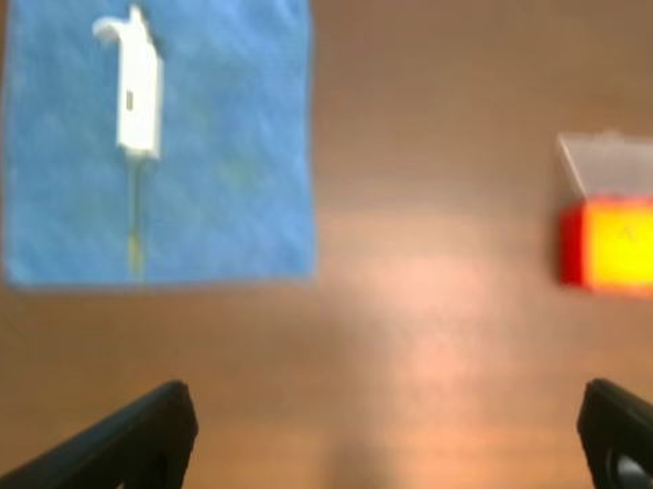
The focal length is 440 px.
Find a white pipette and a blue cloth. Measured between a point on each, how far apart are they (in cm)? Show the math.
White pipette: pixel (139, 101), depth ~ 43.6 cm
Blue cloth: pixel (222, 162), depth ~ 45.3 cm
Difference across the image ~ 9.7 cm
Depth difference = 45.3 - 43.6 = 1.7 cm
Total distance = sqrt(difference across the image**2 + depth difference**2) = sqrt(9.7**2 + 1.7**2) = 9.8 cm
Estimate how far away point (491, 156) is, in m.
0.486
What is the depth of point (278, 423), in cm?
43.8
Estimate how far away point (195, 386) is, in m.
0.432
